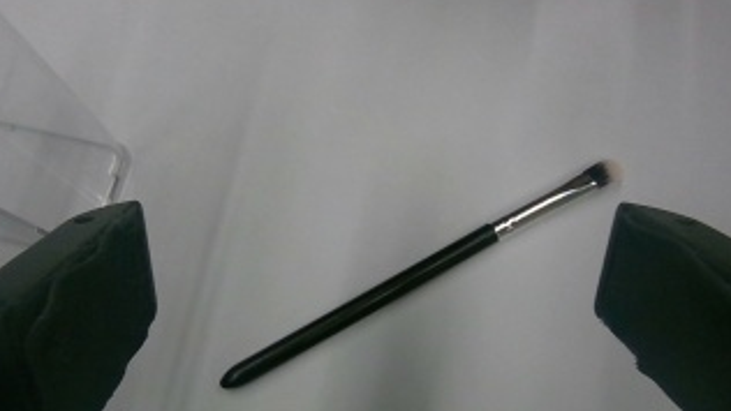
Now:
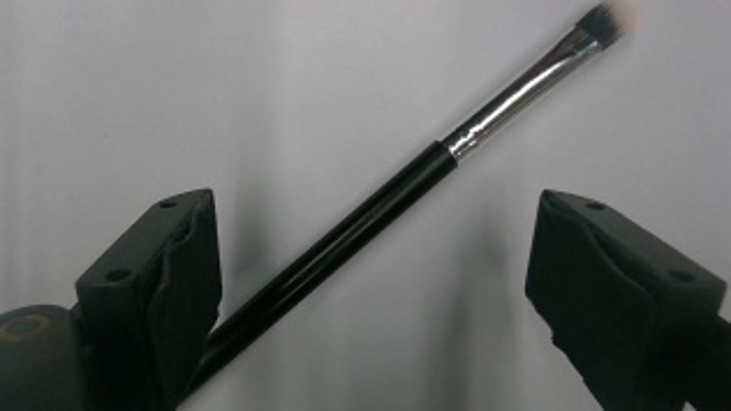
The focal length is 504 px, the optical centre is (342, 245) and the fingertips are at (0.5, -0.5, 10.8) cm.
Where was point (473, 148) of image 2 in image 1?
[510, 231]
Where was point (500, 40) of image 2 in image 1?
[534, 171]
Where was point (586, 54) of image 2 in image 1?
[588, 188]
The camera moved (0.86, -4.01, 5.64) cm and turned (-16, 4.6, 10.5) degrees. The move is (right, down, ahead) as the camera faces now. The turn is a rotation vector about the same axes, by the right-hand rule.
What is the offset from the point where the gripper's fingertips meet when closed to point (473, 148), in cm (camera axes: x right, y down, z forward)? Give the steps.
Match in image 1: (510, 231)
Lens distortion: small
Corrected for the turn = (510, 231) rotated by (16, -4.6, -10.5) degrees = (455, 60)
Parallax in y = 60 − 148 = -88 px
Pixels from centre = 60 − 245 = -185 px
Depth = (focal length × move down − pixels from centre × move ahead) ÷ parallax = (504 × (-4.01) − (-185) × 5.64) ÷ (-88) = (-2021.04 − (-1043.4)) ÷ (-88) = -977.64 ÷ (-88) = 11.1 cm
Right of the camera = (x − centre x) × depth ÷ focal length = (473 − 342) × 11.1 ÷ 504 = 2.9 cm
Down from the camera = (y − centre y) × depth ÷ focal length = (148 − 245) × 11.1 ÷ 504 = -2.1 cm
Offset = (right, down, depth) − fingertips = (2.9, -2.1, 11.1) − (0.5, -0.5, 10.8) = (2.4, -1.6, 0.3) cm
Is that point where the fingertips would close? maybe
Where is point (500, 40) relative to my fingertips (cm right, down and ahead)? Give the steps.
Match in image 1: (534, 171)
Lens distortion: small
Corrected for the turn = (534, 171) rotated by (16, -4.6, -10.5) degrees = (474, -12)
Parallax in y = -12 − 40 = -52 px
Pixels from centre = -12 − 245 = -257 px
Depth = (focal length × move down − pixels from centre × move ahead) ÷ parallax = (504 × (-4.01) − (-257) × 5.64) ÷ (-52) = (-2021.04 − (-1449.48)) ÷ (-52) = -571.56 ÷ (-52) = 11.0 cm
Right of the camera = (x − centre x) × depth ÷ focal length = (500 − 342) × 11.0 ÷ 504 = 3.4 cm
Down from the camera = (y − centre y) × depth ÷ focal length = (40 − 245) × 11.0 ÷ 504 = -4.5 cm
Offset = (right, down, depth) − fingertips = (3.4, -4.5, 11.0) − (0.5, -0.5, 10.8) = (2.9, -4.0, 0.2) cm
Is that point where the fingertips would close? no
